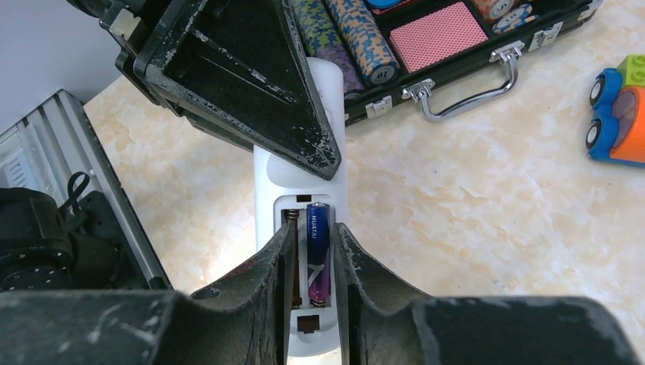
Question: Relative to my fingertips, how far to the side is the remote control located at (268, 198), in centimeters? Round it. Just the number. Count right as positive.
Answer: -2

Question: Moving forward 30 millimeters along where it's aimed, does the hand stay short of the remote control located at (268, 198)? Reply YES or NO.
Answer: NO.

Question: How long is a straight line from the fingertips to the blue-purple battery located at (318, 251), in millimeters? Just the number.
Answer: 10

